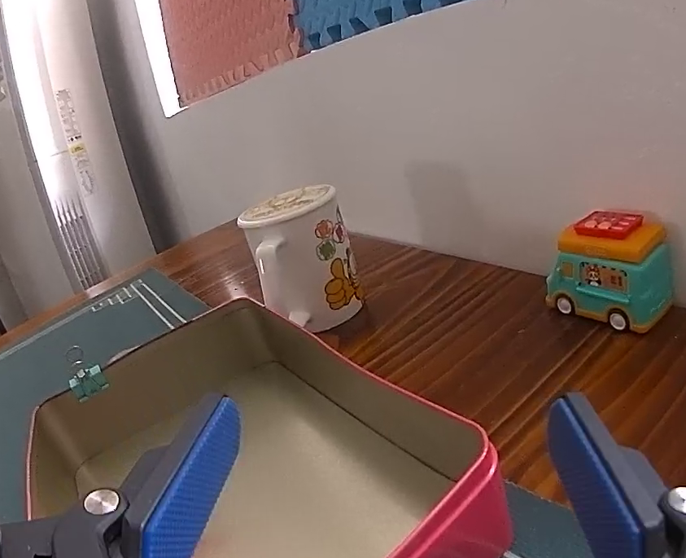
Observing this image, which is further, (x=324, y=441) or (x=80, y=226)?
(x=80, y=226)

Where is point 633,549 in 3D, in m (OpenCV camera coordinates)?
(0.044, 0.043, 0.060)

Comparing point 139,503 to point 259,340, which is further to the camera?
point 259,340

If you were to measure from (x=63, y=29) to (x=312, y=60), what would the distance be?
109.7cm

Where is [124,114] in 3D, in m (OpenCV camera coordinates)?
(-0.695, -0.506, 1.407)

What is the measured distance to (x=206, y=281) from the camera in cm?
60.5

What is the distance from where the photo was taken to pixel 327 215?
0.381 m

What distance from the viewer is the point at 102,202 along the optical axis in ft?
4.301

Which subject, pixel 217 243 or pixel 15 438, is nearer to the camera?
pixel 15 438

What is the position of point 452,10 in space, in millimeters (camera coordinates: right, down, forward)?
(81, -207, 340)

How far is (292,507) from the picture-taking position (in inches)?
9.17

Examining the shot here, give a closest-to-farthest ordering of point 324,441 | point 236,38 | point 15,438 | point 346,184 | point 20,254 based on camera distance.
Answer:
point 324,441 → point 15,438 → point 346,184 → point 236,38 → point 20,254

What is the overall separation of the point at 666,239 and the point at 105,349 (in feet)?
1.725

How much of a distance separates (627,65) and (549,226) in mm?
141

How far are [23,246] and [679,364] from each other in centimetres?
157.2

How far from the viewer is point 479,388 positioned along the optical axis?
28.4 cm

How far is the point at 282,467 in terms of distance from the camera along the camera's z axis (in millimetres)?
262

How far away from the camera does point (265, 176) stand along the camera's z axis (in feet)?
2.530

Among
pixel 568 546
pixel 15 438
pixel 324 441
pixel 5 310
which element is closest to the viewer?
pixel 568 546

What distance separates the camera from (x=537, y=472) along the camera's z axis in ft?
0.691

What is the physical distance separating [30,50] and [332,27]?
105.0 cm

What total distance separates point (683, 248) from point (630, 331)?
64mm

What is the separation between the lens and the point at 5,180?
1.203m
